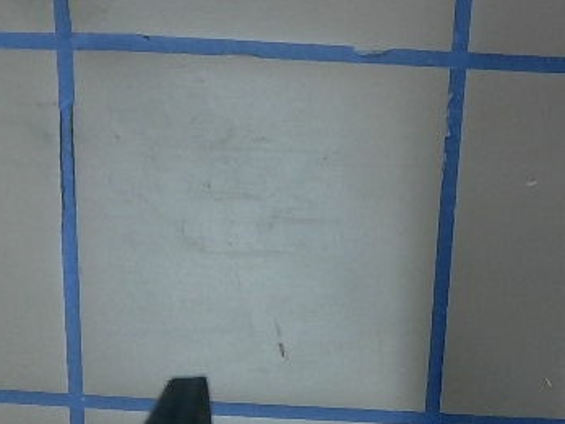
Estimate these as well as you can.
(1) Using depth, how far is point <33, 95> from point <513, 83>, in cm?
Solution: Roughly 29.2 centimeters.
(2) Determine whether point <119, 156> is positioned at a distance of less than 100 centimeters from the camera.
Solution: yep
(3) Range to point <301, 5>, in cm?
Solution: Roughly 45.2 centimeters from the viewpoint.
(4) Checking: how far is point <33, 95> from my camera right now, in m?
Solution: Roughly 0.486 meters from the viewpoint.
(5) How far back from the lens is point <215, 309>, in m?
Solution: Depth: 0.502 meters.
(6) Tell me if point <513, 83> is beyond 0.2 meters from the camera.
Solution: yep
